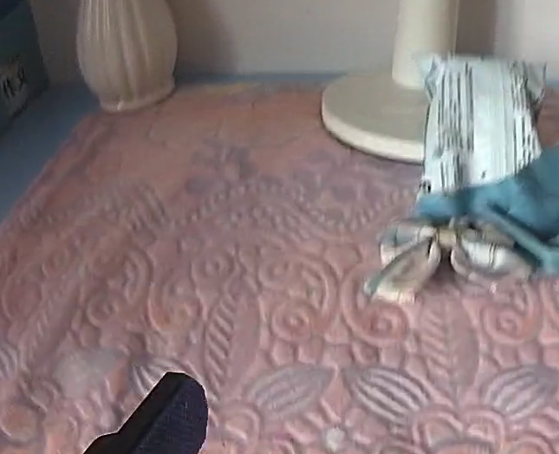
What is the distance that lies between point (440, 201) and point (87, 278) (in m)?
0.196

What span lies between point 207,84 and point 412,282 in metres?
0.313

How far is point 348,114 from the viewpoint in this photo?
0.356 m

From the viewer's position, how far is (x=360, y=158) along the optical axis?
0.340m

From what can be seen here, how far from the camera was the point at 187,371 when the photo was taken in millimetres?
231

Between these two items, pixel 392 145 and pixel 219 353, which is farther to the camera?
pixel 392 145

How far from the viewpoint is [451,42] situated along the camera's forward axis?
374 mm

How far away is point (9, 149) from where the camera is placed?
0.447 metres

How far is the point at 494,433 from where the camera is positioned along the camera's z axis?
189 mm

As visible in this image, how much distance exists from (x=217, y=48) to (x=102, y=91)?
4.66 inches

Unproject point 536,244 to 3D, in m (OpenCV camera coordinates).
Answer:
(0.120, 0.009, 0.229)

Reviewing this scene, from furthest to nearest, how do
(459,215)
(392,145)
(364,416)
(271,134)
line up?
(271,134) → (392,145) → (459,215) → (364,416)

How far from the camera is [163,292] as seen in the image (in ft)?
0.880

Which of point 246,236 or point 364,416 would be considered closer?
point 364,416

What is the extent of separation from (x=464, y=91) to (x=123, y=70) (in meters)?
0.281

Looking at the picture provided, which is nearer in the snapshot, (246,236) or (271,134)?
(246,236)

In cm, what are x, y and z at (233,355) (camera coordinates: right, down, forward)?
(-2.2, 5.7, 23.5)

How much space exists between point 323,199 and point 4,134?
35.1 centimetres

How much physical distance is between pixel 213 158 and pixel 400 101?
138 mm

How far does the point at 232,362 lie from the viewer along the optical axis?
23.2 centimetres

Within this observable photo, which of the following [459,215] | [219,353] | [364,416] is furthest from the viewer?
[459,215]

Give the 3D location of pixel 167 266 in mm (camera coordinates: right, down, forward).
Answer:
(-61, 21, 282)

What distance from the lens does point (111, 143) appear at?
15.38 inches
